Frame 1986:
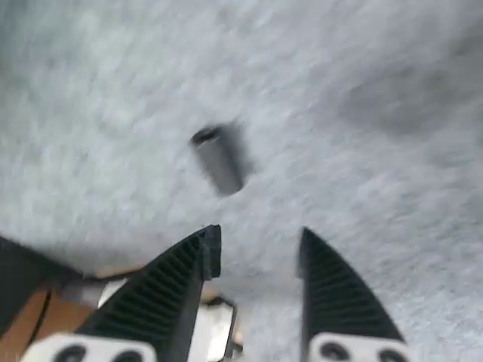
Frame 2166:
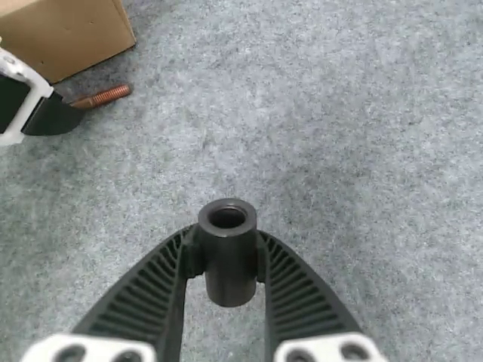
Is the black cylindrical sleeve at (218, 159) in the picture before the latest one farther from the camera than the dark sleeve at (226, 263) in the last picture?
Yes.
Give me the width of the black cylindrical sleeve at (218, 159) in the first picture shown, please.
1.6 cm.
